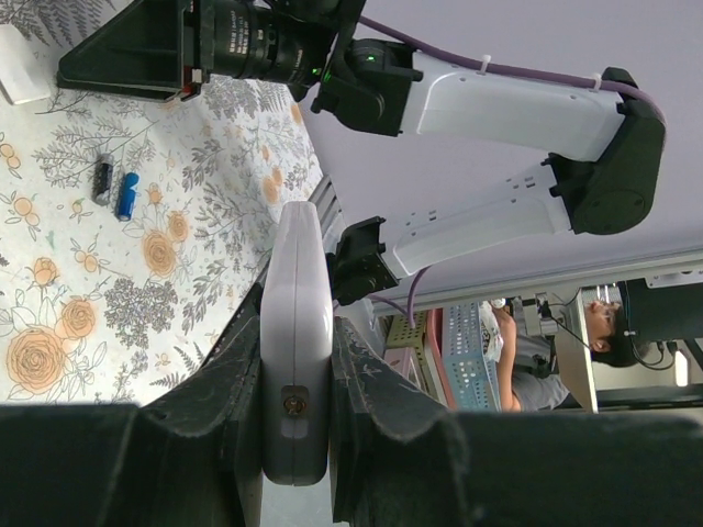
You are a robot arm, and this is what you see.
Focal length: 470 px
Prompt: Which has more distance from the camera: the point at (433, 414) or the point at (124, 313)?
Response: The point at (124, 313).

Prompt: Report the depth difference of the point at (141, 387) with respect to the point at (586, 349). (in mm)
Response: Approx. -710 millimetres.

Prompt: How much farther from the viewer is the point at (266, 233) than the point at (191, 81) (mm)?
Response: Approx. 273 millimetres.

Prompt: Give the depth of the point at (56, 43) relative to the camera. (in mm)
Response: Approx. 337 millimetres.

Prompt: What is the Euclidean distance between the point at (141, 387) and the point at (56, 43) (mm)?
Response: Approx. 270 millimetres.

